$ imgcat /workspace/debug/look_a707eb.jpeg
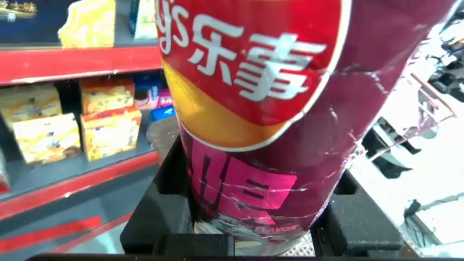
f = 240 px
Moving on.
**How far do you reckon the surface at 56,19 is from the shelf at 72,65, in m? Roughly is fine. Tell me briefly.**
Looks like 0.07 metres.

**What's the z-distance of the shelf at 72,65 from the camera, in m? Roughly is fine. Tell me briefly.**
0.37 metres or so.

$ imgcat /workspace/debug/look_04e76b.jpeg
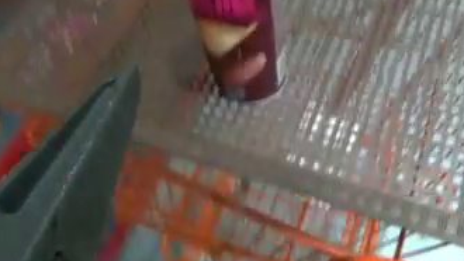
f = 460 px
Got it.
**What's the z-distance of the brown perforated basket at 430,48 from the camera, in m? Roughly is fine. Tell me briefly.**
0.42 metres, roughly.

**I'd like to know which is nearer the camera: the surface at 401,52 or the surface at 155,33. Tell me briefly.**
The surface at 401,52.

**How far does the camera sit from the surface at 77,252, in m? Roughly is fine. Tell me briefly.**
About 0.09 metres.

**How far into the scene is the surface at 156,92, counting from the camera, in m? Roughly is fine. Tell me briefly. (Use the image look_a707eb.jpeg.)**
0.75 metres.

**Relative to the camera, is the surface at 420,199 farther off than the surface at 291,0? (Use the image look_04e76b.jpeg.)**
Nope.

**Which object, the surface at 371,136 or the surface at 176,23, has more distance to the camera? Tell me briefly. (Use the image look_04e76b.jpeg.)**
Looks like the surface at 176,23.

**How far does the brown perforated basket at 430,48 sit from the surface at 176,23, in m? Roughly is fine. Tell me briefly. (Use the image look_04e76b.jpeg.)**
I'd say 0.26 metres.

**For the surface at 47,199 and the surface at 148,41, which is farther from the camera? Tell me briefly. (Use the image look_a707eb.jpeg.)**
the surface at 47,199

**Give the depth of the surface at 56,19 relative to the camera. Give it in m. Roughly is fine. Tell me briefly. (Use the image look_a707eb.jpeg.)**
It's about 0.32 metres away.

